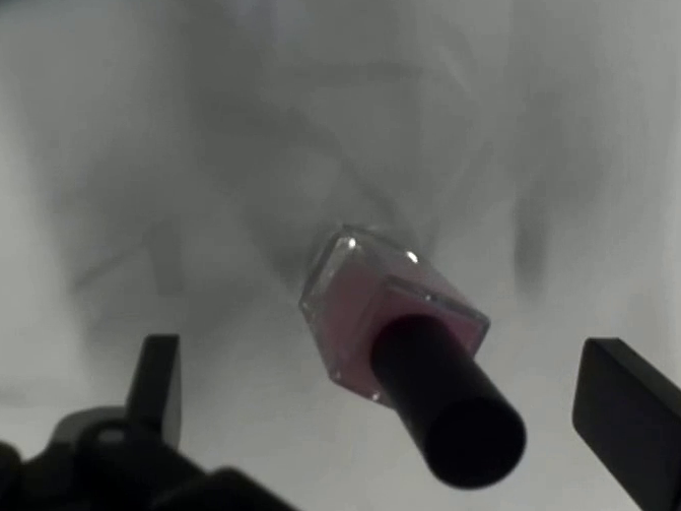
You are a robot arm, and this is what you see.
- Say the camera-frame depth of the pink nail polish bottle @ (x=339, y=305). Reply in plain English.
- That's 0.166 metres.
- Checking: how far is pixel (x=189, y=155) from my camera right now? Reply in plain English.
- About 0.181 metres from the camera.
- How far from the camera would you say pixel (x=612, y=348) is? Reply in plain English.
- The depth is 0.158 metres.
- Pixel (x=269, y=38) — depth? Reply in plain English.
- About 0.177 metres from the camera.
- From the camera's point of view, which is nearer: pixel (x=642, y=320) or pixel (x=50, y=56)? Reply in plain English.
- pixel (x=50, y=56)
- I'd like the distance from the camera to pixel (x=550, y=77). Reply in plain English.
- It's 0.193 metres away.
